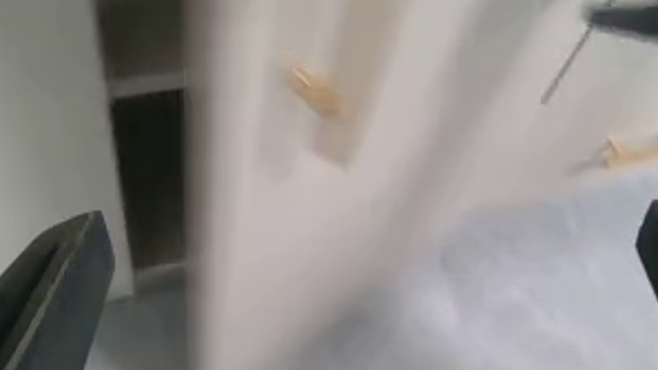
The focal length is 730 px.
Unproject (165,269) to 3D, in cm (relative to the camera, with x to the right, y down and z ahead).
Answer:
(-17.1, 8.8, 74.6)

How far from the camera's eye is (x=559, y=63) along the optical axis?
2.302 feet

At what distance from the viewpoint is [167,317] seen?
84.3 cm

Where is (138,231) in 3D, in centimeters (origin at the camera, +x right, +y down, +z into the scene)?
(-19.7, 4.9, 74.5)

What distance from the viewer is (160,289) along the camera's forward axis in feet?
2.82

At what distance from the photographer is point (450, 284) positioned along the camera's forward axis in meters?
0.95

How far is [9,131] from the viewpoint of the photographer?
1.604 ft

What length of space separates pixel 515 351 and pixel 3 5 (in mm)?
729

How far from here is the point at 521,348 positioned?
92.0 cm

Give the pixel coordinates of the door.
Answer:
(282,120)

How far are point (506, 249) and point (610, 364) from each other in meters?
0.20

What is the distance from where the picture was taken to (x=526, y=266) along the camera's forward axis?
99.5 cm

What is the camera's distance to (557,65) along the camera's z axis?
0.70 meters
